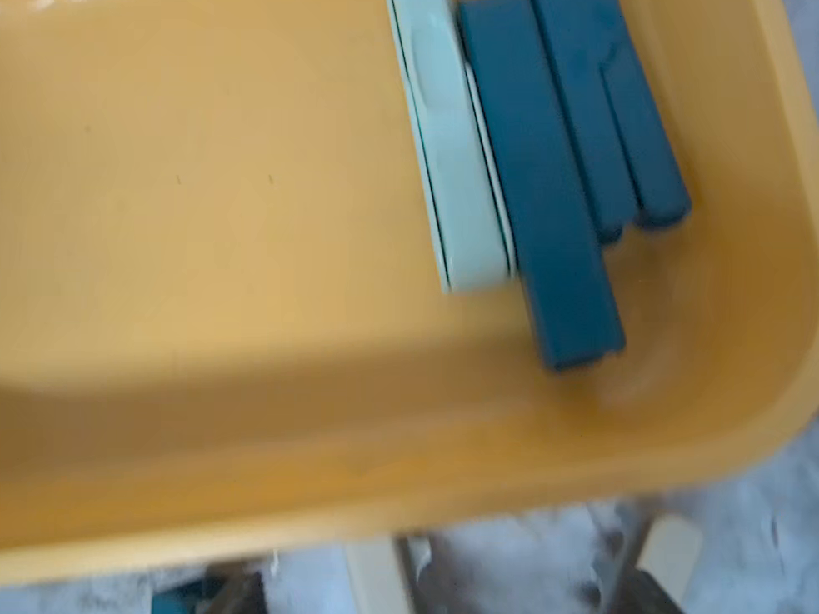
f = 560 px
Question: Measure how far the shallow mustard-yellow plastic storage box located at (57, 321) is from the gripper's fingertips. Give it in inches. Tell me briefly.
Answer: I'd put it at 8.5 inches.

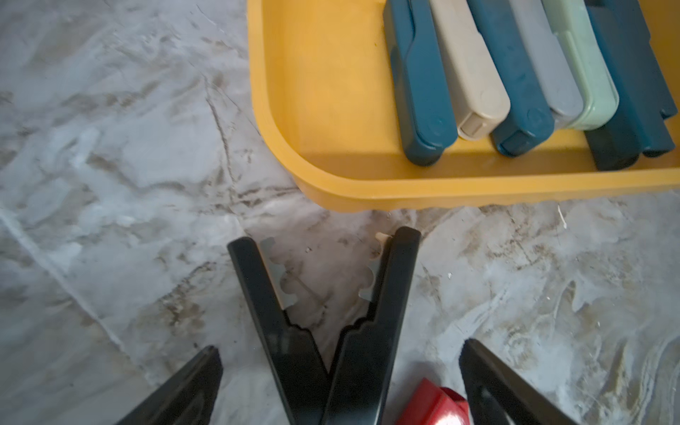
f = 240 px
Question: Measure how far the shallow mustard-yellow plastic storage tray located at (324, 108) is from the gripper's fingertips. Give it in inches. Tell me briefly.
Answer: I'd put it at 6.4 inches.

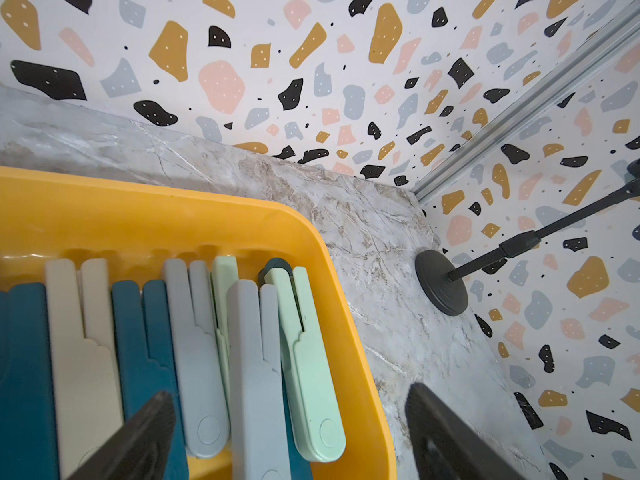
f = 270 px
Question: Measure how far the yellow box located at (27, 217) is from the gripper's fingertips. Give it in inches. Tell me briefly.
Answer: I'd put it at 7.7 inches.

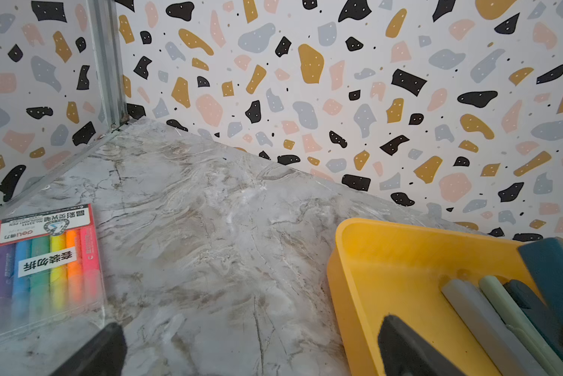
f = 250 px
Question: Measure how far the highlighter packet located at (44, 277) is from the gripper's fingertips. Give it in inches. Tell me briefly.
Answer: I'd put it at 10.3 inches.

